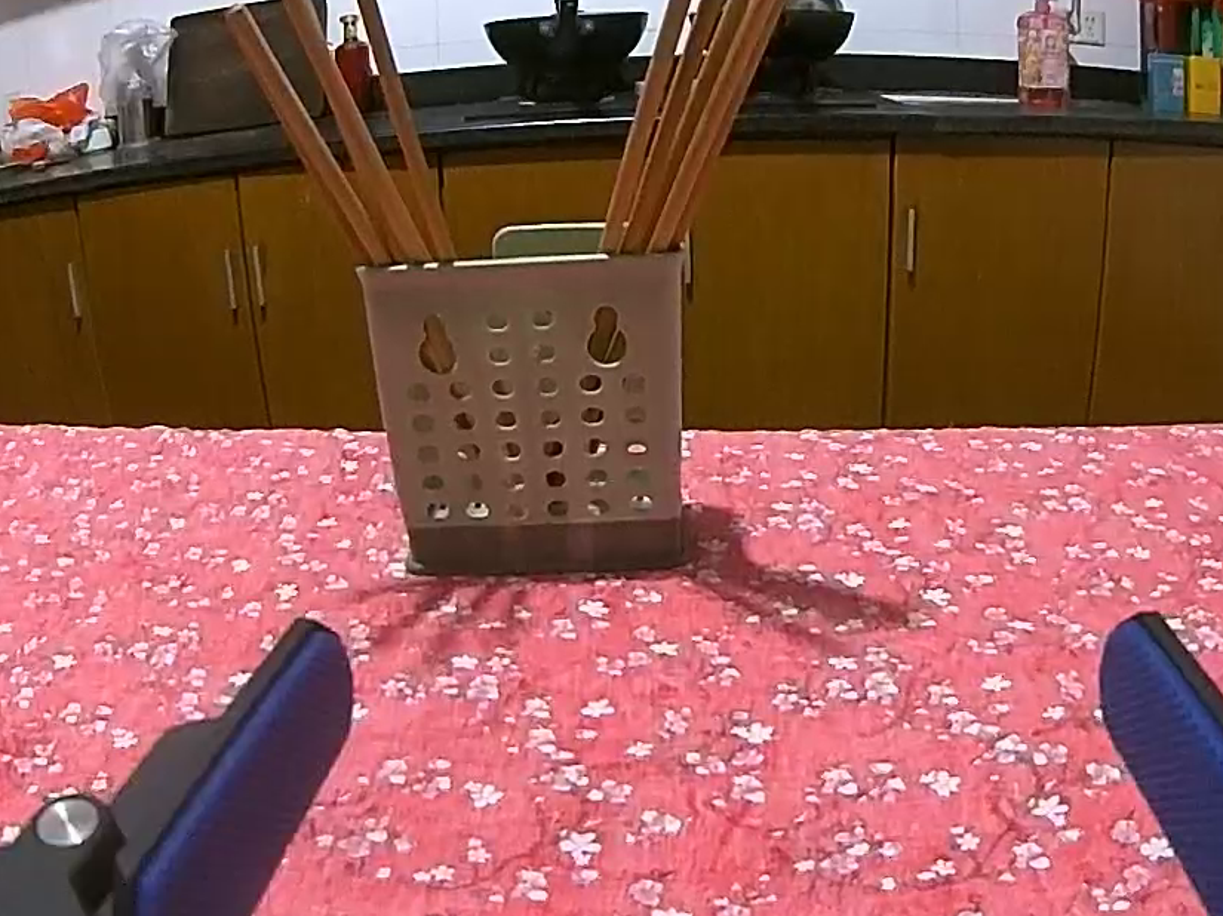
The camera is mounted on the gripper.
Operator: Set the gripper width for the perforated holder at (529, 383): how wide is it, in mm?
Robot: 128 millimeters
Operator: How far is the perforated holder at (529, 383) from where the picture was taken, in mm?
Robot: 367 millimeters
Operator: How distant is the chopstick at (381, 196) from the wooden stick at (251, 42), in mm?
Robot: 80 millimeters
Operator: How far does the camera sit from the chopstick at (381, 196), in mm?
Robot: 327 millimeters
Operator: The wooden stick at (251, 42) — depth, in mm?
Robot: 274 millimeters
